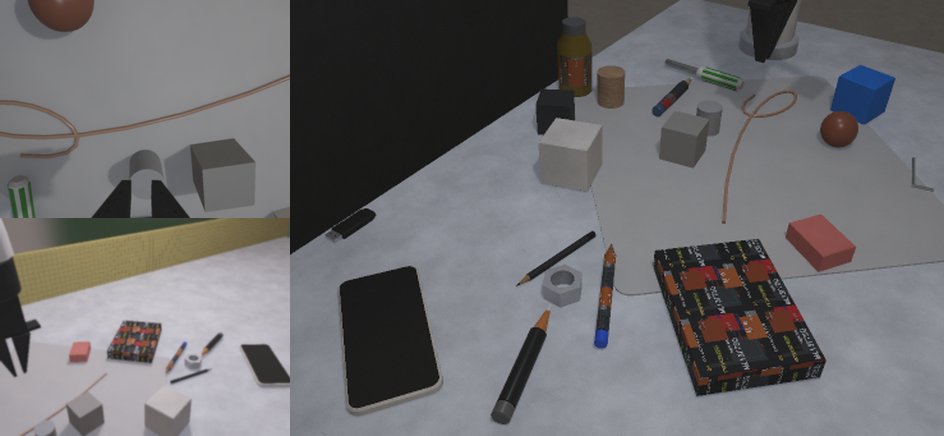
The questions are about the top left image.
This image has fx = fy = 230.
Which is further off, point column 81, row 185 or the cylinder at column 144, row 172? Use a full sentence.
For point column 81, row 185 versus the cylinder at column 144, row 172, the deeper object is point column 81, row 185.

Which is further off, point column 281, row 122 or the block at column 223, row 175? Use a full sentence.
For point column 281, row 122 versus the block at column 223, row 175, the deeper object is point column 281, row 122.

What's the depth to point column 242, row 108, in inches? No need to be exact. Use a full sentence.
Along the camera's viewing axis, point column 242, row 108 is 8 inches out.

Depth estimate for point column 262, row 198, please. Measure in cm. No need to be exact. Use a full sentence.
The camera sees point column 262, row 198 at a depth of 25 centimetres.

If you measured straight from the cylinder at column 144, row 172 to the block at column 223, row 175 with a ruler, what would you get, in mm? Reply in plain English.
Straight-line distance, the cylinder at column 144, row 172 to the block at column 223, row 175: 63 millimetres.

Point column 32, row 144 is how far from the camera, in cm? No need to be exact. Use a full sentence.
Relative to the camera, point column 32, row 144 sits at a depth of 21 centimetres.

